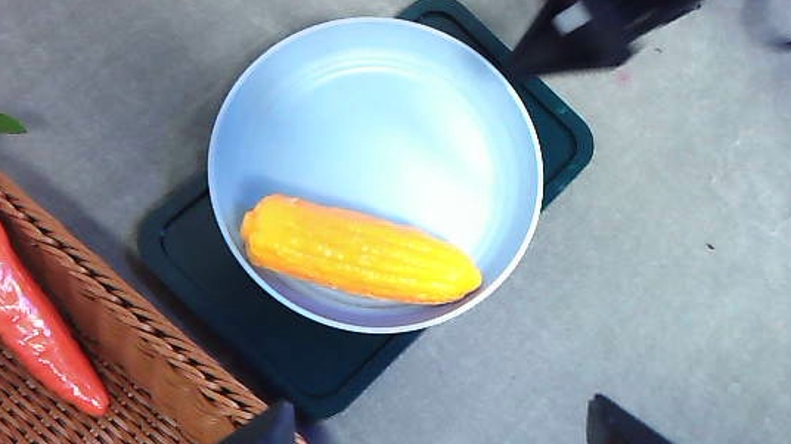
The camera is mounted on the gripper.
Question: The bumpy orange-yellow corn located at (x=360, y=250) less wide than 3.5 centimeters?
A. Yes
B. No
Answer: B.

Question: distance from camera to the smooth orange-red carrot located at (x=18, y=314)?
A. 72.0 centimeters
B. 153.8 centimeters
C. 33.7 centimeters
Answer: C.

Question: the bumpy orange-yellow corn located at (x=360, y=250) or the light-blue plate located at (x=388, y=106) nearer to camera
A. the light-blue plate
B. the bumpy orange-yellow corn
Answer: B.

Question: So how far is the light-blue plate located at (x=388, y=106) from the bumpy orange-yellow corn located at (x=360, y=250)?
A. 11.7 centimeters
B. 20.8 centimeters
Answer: A.

